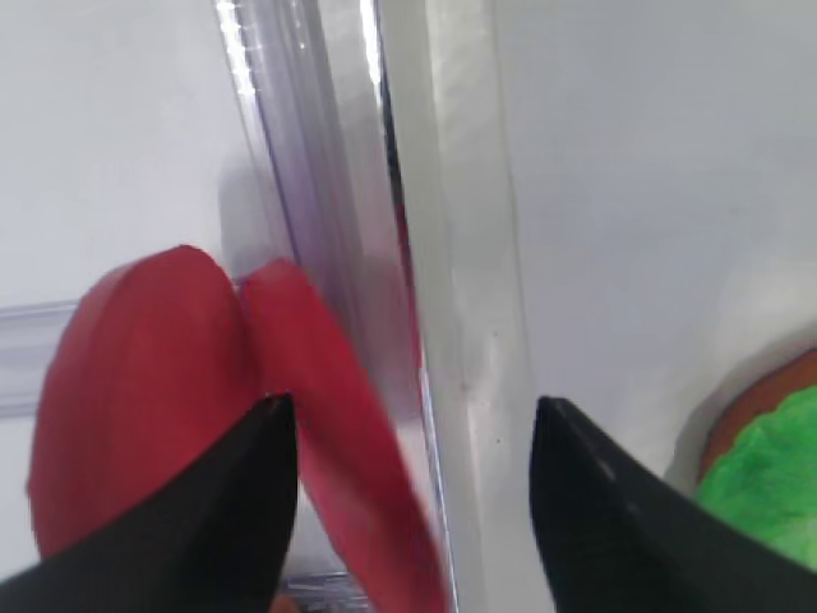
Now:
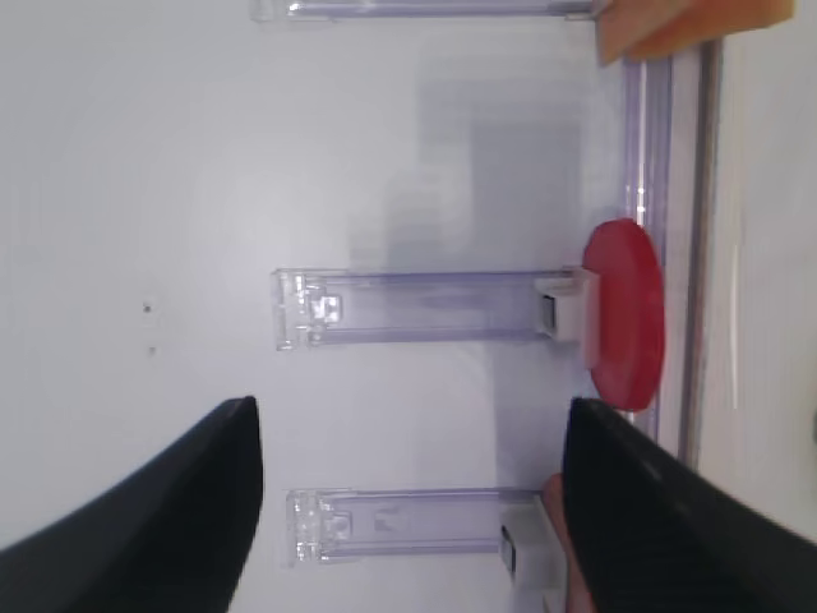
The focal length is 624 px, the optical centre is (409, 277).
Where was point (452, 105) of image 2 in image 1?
out of view
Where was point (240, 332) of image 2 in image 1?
out of view
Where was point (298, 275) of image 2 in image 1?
out of view
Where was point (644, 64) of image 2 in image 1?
out of view
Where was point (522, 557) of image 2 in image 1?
out of view
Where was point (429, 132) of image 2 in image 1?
out of view
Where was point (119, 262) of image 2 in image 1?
out of view
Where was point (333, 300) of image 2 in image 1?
out of view
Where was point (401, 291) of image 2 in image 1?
out of view
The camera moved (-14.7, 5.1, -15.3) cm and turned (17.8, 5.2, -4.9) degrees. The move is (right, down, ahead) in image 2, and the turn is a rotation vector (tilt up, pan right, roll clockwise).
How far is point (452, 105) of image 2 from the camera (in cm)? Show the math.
Same point in image 1: out of view, so can't triangulate
Depth by eye ≈ 29.1 cm
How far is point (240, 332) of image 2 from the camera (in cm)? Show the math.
Same point in image 1: out of view, so can't triangulate
Depth by eye ≈ 30.5 cm
